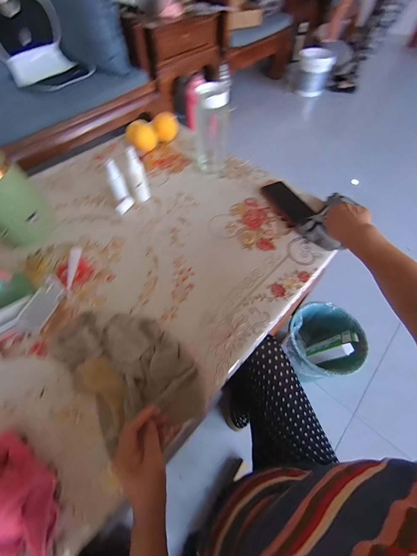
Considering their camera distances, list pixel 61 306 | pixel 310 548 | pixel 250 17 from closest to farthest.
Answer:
pixel 310 548, pixel 61 306, pixel 250 17

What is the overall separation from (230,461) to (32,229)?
34.24 inches

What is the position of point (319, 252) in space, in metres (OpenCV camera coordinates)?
(0.267, -0.061, 0.593)

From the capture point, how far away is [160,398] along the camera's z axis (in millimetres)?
406

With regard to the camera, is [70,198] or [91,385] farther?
[70,198]

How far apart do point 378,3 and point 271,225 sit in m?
2.13

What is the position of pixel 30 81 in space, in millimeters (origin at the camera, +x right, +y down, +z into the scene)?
(-973, -1074, 1354)

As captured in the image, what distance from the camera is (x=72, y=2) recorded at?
3.877 feet

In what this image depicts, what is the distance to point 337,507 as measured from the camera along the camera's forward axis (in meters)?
0.26

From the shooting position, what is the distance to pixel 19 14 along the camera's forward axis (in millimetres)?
1190

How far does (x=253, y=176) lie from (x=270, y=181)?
0.06 meters

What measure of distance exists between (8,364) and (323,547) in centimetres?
52.9

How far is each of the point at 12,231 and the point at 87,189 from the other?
25.8cm

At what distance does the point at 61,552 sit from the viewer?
0.33 m

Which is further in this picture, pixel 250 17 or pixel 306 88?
pixel 306 88

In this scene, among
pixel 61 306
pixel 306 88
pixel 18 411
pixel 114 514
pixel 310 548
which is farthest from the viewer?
pixel 306 88

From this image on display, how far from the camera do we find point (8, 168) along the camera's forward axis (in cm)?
51.0

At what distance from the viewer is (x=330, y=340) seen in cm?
80.3

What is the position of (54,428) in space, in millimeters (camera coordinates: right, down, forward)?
(-248, 242, 397)

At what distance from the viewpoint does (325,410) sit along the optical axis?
35.70 inches

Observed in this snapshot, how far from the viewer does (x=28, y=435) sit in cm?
39.1

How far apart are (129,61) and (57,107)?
52.8cm
